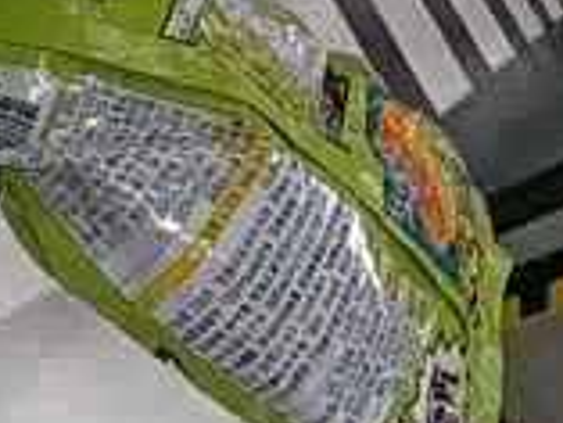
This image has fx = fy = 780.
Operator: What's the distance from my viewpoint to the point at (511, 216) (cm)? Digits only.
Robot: 213
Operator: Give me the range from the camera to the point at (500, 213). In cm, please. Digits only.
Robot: 215
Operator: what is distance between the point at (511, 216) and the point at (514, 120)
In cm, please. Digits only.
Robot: 175
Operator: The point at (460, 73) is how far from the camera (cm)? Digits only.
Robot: 345
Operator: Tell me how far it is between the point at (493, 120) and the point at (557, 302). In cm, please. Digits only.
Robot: 156
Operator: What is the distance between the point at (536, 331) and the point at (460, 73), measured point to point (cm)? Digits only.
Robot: 156
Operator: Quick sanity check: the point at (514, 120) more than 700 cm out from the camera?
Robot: No
